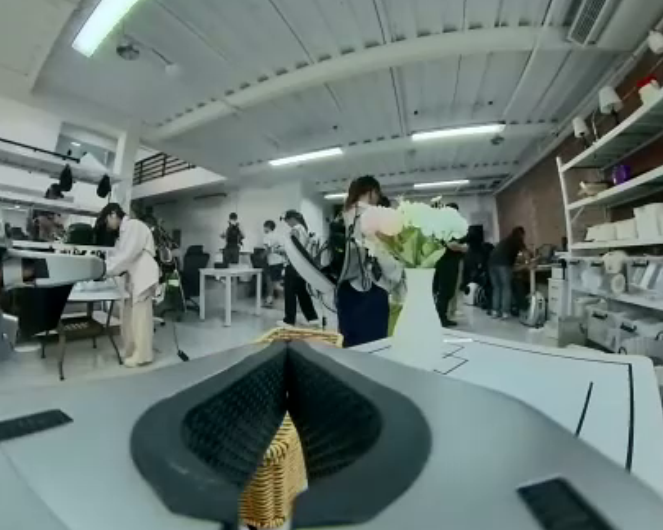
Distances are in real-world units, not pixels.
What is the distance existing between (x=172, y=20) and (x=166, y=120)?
72.30 inches

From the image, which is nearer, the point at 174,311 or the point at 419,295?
the point at 419,295

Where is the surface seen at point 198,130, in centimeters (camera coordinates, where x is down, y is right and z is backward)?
(-202.6, -199.2, -302.3)

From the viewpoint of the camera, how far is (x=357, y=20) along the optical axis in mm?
1463

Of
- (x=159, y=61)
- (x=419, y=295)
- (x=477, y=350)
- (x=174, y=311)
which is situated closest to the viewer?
(x=419, y=295)

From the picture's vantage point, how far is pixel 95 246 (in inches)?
78.40

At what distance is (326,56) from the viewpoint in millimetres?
1883

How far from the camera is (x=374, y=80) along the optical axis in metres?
2.31

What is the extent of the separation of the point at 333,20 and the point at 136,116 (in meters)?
2.96

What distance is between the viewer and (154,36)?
1247 millimetres

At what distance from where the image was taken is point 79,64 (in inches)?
46.76

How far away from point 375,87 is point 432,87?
2.291ft

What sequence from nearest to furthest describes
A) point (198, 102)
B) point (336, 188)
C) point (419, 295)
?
point (419, 295)
point (198, 102)
point (336, 188)

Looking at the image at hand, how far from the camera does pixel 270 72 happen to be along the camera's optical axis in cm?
204.7

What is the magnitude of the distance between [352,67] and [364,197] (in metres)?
1.40

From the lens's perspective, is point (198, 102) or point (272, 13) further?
point (198, 102)

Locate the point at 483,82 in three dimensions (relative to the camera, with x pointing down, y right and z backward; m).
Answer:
(-2.004, 1.883, -2.232)

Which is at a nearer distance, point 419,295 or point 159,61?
point 419,295

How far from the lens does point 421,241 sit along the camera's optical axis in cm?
45.1

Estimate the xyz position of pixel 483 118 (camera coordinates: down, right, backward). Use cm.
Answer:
(-202.2, 233.2, -302.5)

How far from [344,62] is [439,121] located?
2.01m

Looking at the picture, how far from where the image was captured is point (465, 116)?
3023 millimetres

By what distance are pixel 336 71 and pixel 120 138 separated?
3.08m
